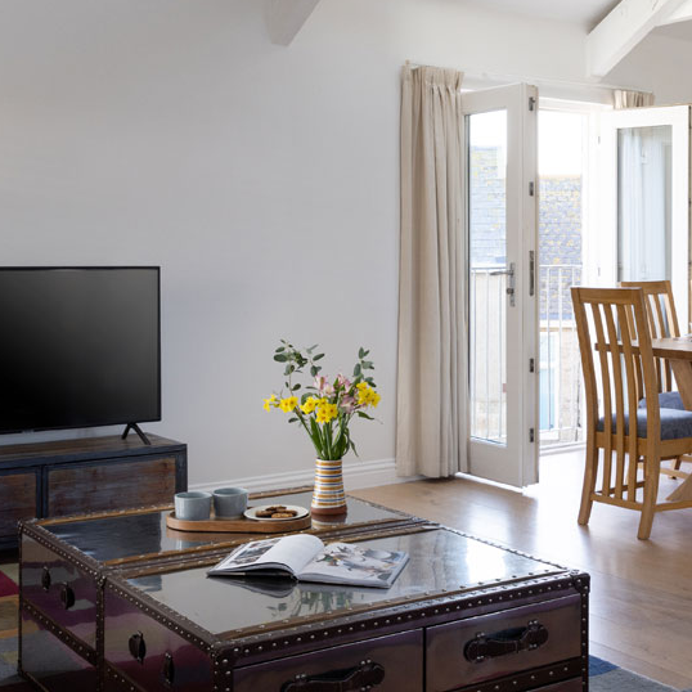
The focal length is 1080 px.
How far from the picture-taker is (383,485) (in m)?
5.72

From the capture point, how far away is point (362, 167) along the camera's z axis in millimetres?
5605

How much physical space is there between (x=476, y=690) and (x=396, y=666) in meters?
0.22

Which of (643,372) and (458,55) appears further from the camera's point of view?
(458,55)

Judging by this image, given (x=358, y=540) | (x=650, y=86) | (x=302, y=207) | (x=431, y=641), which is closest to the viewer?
(x=431, y=641)

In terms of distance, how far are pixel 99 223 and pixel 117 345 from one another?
22.9 inches

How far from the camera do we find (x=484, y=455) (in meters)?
5.78

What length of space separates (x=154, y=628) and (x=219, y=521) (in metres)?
0.67

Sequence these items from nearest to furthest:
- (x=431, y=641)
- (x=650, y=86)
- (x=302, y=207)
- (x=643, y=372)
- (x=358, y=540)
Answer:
(x=431, y=641), (x=358, y=540), (x=643, y=372), (x=302, y=207), (x=650, y=86)

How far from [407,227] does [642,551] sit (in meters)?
2.18

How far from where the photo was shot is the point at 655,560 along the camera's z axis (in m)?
4.24

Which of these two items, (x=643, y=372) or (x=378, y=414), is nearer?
(x=643, y=372)

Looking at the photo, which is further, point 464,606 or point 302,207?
point 302,207

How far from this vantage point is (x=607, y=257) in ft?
22.6

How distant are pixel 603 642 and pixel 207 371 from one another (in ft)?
8.12

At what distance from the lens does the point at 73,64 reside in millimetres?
4680

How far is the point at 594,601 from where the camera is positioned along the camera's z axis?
3715mm

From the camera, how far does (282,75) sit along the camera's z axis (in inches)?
208

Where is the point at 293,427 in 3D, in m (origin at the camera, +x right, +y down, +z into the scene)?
(-0.26, 0.41, 5.45)

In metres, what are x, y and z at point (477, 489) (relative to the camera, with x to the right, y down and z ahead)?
(0.69, 0.75, 5.62)

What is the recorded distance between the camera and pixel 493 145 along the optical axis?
18.6ft

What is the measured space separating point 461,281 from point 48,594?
3485 millimetres

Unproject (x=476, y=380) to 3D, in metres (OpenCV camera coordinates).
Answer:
(0.71, 0.19, 5.88)
